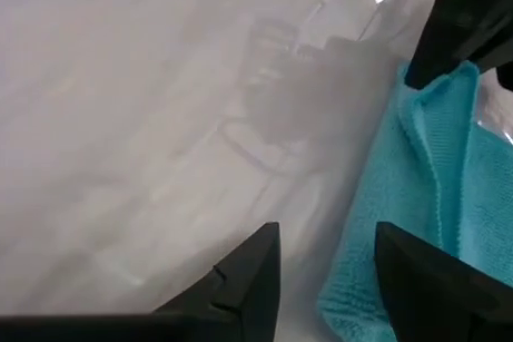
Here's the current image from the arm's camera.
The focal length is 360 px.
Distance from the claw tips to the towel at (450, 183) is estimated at 88 millimetres.
